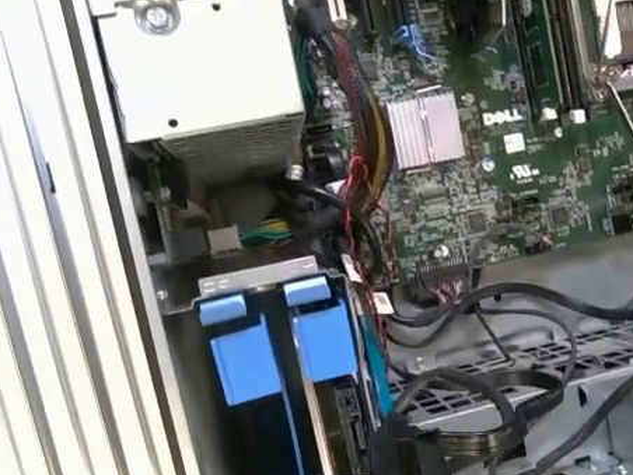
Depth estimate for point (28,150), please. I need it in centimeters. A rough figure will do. 35
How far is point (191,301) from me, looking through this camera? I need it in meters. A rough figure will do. 0.21
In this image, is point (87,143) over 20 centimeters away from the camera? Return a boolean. True
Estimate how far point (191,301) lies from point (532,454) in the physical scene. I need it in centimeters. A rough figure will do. 19
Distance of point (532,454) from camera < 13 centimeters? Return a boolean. False
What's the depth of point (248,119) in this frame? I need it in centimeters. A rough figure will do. 20
